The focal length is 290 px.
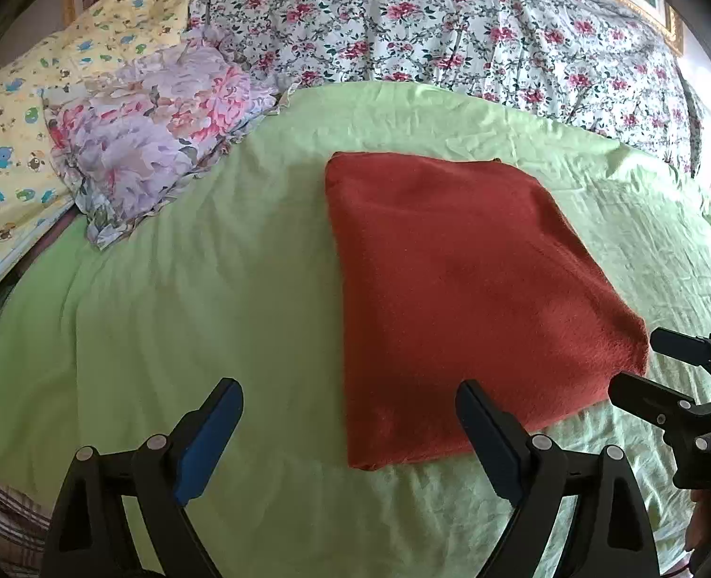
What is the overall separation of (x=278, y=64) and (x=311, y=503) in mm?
637

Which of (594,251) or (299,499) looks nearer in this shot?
(299,499)

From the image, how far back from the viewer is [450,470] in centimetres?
14.4

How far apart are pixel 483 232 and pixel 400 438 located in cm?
16.4

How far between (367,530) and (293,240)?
241 mm

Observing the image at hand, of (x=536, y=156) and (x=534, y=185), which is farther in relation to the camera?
(x=536, y=156)

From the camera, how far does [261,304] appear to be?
22.5cm

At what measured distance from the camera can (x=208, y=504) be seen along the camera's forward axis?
0.130 metres

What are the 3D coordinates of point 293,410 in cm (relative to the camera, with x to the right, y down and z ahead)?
(-4.0, 7.8, 17.3)

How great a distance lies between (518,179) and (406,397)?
0.252m

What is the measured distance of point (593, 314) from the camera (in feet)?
0.534

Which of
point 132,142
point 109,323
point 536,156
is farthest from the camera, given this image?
point 536,156

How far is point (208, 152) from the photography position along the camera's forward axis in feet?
1.225

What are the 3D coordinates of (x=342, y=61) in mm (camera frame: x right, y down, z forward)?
(-22, -421, 418)

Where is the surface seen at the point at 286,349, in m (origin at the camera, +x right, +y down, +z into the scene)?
(-0.049, 0.043, 0.200)

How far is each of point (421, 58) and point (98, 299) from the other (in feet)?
1.990

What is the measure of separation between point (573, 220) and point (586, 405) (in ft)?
0.848

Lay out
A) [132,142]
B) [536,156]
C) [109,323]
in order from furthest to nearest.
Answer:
[536,156] → [132,142] → [109,323]

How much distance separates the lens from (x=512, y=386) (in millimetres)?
145

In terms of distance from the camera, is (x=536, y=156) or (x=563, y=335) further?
(x=536, y=156)

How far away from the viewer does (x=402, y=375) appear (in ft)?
0.495

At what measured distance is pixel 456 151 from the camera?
0.371 m

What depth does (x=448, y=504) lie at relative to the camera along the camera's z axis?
0.131 meters
